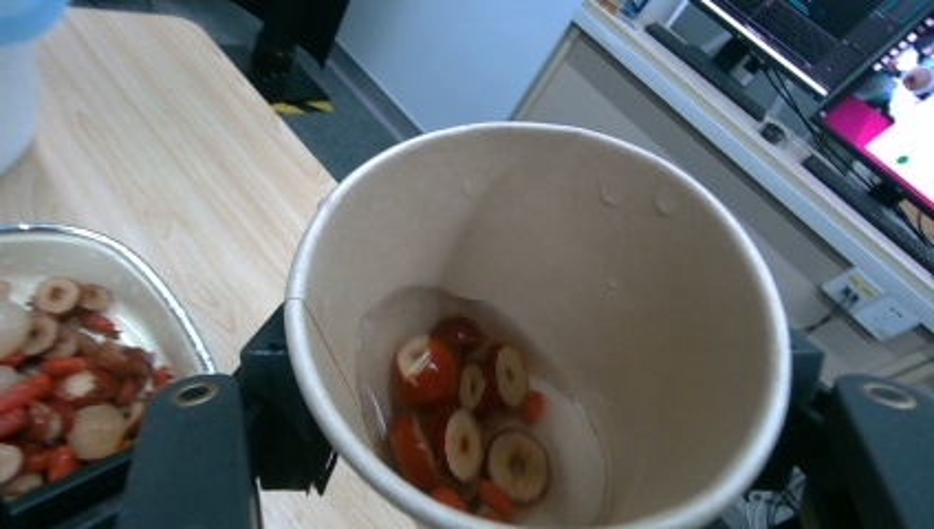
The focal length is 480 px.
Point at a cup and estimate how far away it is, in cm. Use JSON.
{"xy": [617, 234], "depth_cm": 10.2}
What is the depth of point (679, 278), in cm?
9.0
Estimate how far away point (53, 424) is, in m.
0.164
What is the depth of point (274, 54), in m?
1.546
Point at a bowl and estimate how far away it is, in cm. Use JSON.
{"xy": [166, 320], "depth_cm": 21.8}
